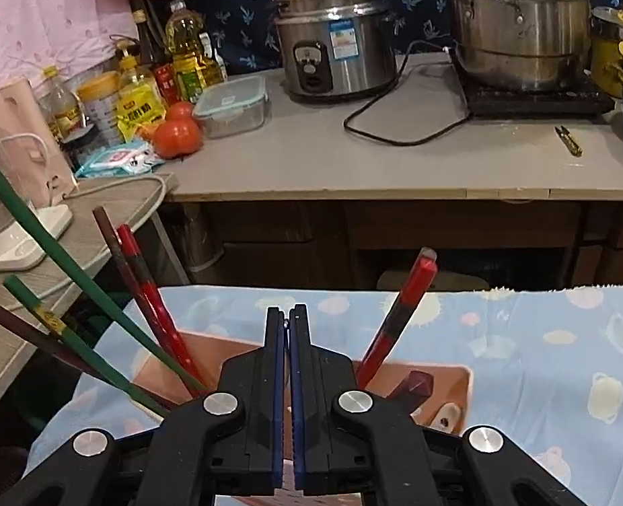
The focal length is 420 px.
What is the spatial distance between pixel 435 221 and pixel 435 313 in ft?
0.974

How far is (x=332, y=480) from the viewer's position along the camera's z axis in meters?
0.069

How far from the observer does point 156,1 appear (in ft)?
3.133

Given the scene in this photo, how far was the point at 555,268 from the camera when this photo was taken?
76.5 centimetres

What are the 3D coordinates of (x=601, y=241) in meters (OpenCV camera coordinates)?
(0.546, -0.009, 0.648)

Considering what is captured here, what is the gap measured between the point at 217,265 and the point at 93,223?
14.36 inches

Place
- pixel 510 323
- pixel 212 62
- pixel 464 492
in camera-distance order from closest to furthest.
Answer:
pixel 464 492 < pixel 510 323 < pixel 212 62

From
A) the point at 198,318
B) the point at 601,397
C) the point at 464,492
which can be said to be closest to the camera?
the point at 464,492

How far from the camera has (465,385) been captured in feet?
0.625

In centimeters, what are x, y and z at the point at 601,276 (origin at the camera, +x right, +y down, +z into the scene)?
(57.8, 6.0, 68.7)

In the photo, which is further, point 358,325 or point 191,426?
point 358,325

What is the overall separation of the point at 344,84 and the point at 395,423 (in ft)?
2.584

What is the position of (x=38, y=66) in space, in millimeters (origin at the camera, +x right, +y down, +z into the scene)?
(-619, -413, 730)

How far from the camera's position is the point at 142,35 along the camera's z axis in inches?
33.60

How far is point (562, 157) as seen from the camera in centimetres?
52.9

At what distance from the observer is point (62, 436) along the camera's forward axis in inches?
14.00

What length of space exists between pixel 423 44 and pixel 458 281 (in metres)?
0.621

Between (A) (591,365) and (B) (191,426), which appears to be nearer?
(B) (191,426)

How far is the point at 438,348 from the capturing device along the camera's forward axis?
364 mm

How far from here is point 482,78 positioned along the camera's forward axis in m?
0.650

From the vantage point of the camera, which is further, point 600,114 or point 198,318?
point 600,114

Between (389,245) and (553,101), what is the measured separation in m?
0.390
